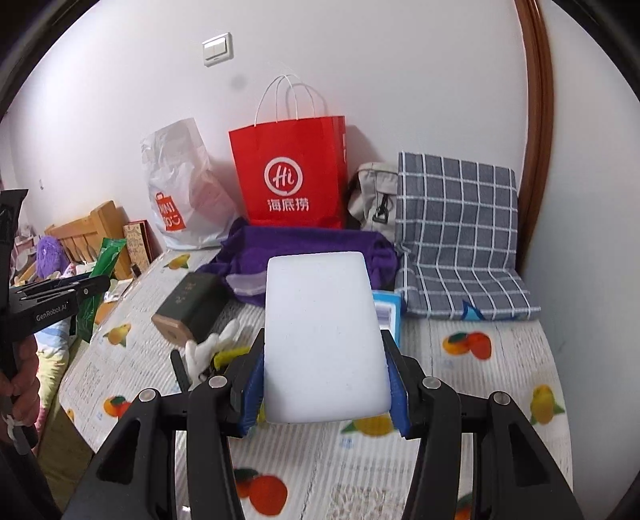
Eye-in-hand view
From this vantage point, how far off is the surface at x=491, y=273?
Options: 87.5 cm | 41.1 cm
41.1 cm
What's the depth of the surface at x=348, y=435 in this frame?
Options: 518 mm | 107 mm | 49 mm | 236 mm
236 mm
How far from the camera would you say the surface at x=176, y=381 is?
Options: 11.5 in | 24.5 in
11.5 in
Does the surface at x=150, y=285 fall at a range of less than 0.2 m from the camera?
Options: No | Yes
No
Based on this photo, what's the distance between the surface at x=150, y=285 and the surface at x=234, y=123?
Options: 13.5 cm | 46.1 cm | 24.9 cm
46.1 cm
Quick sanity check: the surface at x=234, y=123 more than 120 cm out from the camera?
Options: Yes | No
No
